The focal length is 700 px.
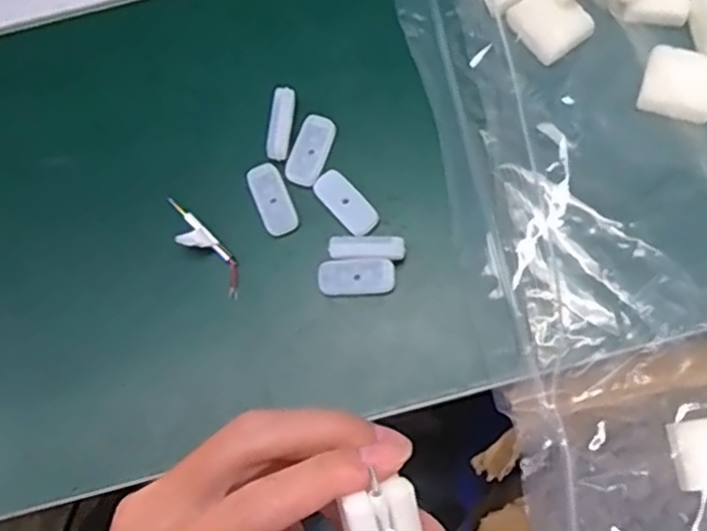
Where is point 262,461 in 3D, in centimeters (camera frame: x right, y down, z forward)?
(-3.0, 6.5, 23.1)

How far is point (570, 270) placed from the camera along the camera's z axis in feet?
1.26

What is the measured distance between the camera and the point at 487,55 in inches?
14.90

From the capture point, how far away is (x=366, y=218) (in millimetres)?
406

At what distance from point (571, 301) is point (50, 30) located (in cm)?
38.5

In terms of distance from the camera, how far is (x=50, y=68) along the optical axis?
47.9cm

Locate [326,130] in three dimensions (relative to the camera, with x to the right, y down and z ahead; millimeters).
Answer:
(-15, -81, 423)

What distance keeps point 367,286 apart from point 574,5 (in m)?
0.21

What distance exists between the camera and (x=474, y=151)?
0.41 m

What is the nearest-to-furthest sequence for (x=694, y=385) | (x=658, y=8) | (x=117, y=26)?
(x=694, y=385) < (x=658, y=8) < (x=117, y=26)

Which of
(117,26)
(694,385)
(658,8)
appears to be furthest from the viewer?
(117,26)

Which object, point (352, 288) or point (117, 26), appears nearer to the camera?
point (352, 288)

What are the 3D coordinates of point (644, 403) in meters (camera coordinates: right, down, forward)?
(0.158, 0.075, 0.371)

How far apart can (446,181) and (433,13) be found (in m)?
0.12

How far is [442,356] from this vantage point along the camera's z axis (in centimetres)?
38.5

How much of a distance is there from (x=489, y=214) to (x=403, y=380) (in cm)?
10.5

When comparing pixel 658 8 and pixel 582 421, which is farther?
pixel 658 8

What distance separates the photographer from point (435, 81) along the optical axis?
0.43 metres

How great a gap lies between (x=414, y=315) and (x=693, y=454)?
0.548 ft

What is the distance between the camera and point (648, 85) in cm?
40.5

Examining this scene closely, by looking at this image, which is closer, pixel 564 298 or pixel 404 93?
pixel 564 298

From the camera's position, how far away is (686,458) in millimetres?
362

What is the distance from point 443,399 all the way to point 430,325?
0.137 feet
